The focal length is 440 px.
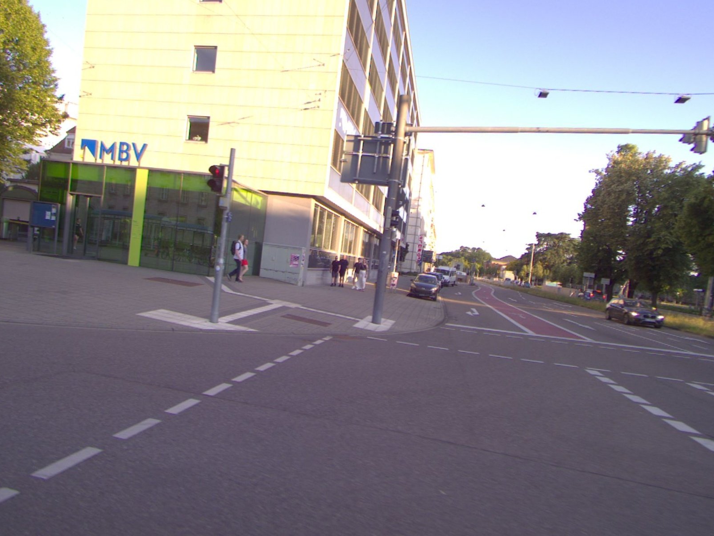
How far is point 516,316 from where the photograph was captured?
23670 mm

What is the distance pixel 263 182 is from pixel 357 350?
46.6 feet

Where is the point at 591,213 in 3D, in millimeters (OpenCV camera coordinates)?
(30639, -6846, 58787)

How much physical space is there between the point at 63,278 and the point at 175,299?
3.49 m

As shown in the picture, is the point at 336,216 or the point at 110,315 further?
the point at 336,216

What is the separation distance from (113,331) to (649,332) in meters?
24.4

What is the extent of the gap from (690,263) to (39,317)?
56359 millimetres

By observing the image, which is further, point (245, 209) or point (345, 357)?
point (245, 209)

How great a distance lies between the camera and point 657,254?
155ft

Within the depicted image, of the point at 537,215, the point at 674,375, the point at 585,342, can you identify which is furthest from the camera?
the point at 537,215

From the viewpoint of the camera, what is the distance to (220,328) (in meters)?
8.85

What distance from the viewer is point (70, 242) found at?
18307 millimetres

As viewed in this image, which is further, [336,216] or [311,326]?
[336,216]

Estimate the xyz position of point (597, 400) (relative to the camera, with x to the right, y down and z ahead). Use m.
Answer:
(3.72, 1.98, 6.89)

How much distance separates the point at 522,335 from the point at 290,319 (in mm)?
8586

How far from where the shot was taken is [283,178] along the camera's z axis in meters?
20.9

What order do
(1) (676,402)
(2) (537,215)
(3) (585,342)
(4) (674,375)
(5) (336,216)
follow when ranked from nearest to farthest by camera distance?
(1) (676,402) → (4) (674,375) → (3) (585,342) → (5) (336,216) → (2) (537,215)

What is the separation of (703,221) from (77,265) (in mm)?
43396

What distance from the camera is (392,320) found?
14.7 metres

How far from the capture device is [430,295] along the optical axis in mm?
27097

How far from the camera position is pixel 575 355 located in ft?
39.3

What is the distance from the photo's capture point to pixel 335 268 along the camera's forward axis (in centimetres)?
2482

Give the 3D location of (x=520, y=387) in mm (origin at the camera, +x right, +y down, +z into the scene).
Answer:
(2653, 1863, 7215)
